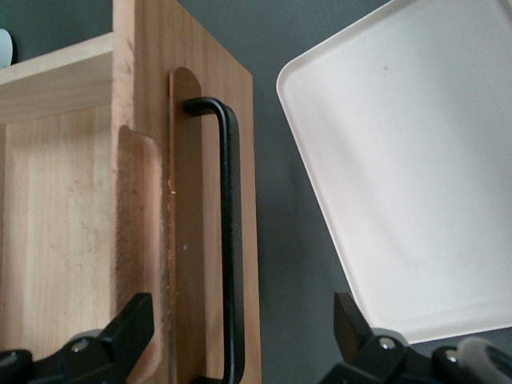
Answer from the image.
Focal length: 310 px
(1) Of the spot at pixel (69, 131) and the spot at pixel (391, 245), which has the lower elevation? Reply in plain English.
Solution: The one that's lower is the spot at pixel (391, 245).
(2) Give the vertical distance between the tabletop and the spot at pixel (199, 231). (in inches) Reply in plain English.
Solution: The spot at pixel (199, 231) is 10.0 inches above the tabletop.
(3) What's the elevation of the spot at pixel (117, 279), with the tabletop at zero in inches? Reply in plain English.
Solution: Measured up from the tabletop, the spot at pixel (117, 279) is at 11.9 inches.
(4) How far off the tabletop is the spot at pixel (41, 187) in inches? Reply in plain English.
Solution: The spot at pixel (41, 187) is 8.3 inches above the tabletop.
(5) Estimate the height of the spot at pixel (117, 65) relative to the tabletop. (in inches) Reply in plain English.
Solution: The spot at pixel (117, 65) is 11.9 inches above the tabletop.
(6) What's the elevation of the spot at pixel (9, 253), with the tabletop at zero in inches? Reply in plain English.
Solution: The spot at pixel (9, 253) is 8.4 inches above the tabletop.
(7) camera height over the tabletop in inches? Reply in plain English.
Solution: The camera is 16.1 inches above the tabletop.
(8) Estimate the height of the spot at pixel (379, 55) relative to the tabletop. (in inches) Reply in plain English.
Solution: Measured up from the tabletop, the spot at pixel (379, 55) is at 0.0 inches.
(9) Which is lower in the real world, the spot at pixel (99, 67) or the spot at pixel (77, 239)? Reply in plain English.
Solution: Of the spot at pixel (99, 67) and the spot at pixel (77, 239), the spot at pixel (77, 239) is lower.
